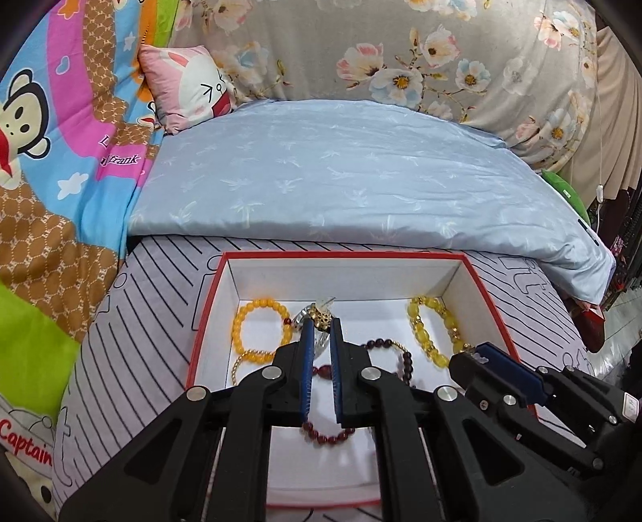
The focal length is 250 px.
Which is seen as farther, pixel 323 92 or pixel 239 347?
pixel 323 92

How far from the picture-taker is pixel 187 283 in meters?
0.249

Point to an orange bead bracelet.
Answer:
(241, 315)

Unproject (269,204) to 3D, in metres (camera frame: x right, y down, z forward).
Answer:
(-0.066, -0.072, 0.306)

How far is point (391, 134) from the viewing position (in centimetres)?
62.2

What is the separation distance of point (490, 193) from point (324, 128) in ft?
1.457

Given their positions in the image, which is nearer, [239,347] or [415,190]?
[239,347]

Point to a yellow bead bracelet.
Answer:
(421, 329)

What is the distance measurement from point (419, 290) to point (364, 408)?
19.9 centimetres

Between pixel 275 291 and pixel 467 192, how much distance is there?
39.7 cm

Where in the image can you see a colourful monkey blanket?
[60,160]

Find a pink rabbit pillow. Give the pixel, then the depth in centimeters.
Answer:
(188, 84), 53.6 centimeters

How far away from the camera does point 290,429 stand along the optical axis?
6.08 inches

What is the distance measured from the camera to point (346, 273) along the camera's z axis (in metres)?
0.221

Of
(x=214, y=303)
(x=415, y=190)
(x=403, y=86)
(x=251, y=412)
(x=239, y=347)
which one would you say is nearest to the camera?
(x=251, y=412)

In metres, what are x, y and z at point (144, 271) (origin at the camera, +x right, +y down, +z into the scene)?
(-0.223, 0.013, 0.255)

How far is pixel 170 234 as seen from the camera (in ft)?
1.003

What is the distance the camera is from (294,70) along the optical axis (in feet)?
2.430

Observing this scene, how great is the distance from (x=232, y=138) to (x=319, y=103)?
46.6 cm

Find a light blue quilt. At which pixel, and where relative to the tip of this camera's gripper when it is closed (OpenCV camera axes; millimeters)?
[341,172], offset (34, -182, 260)

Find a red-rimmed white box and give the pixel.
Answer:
(486, 289)

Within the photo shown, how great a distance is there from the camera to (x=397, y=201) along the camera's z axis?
1.104 ft

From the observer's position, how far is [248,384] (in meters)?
0.072
